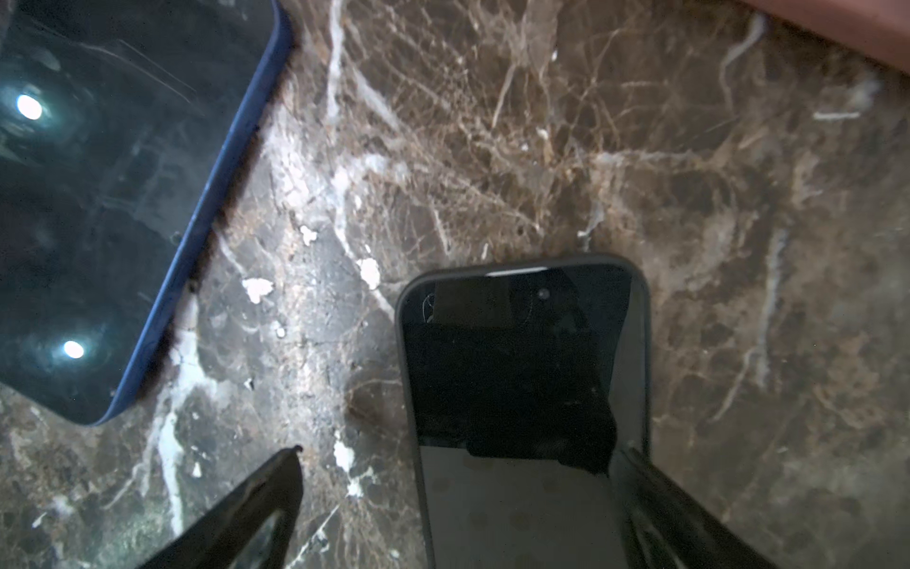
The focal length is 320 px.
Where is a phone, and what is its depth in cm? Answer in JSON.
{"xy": [523, 342], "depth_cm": 10.5}
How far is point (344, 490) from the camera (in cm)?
11.7
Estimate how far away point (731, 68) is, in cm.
9.2
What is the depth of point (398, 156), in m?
0.100
